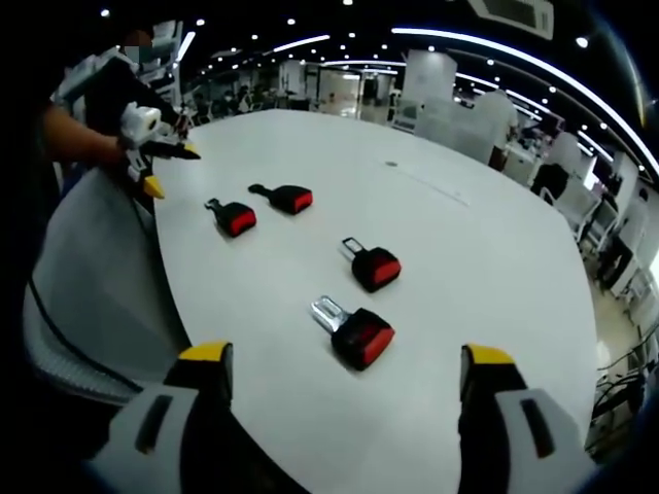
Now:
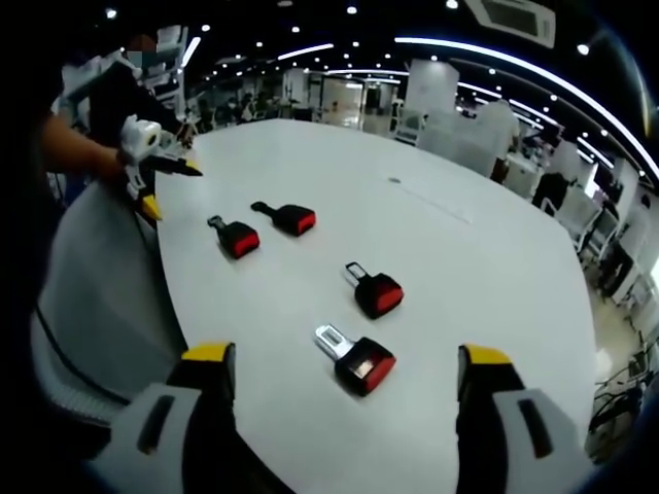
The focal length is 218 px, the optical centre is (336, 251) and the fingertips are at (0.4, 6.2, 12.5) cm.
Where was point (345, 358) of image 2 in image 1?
[342, 330]
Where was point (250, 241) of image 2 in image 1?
[247, 219]
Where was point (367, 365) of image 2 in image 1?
[364, 337]
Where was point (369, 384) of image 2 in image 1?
[366, 357]
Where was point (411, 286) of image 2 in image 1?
[408, 263]
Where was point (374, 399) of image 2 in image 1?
[372, 373]
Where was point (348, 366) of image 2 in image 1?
[345, 338]
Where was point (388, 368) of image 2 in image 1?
[387, 341]
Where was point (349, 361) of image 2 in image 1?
[346, 333]
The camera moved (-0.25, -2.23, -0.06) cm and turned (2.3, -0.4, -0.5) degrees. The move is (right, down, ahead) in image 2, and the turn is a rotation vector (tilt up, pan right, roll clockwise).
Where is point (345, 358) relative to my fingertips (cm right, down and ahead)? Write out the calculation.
In image 1: (342, 330)
Lens distortion: too large to triangulate
Depth ≈ 19.4 cm
Right of the camera ≈ 0.9 cm
Down from the camera ≈ 10.5 cm
From the fingertips = (right, down, depth) − fingertips = (0.9, 10.5, 19.4) − (0.4, 6.2, 12.5) = (0.5, 4.3, 6.9) cm
Is that point where the fingertips would close? no
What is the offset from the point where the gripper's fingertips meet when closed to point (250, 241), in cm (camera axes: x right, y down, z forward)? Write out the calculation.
In image 1: (247, 219)
Lens distortion: too large to triangulate
Depth ≈ 31.6 cm
Right of the camera ≈ -13.1 cm
Down from the camera ≈ -1.5 cm
From the fingertips = (right, down, depth) − fingertips = (-13.1, -1.5, 31.6) − (0.4, 6.2, 12.5) = (-13.5, -7.7, 19.1) cm
Is that point where the fingertips would close? no
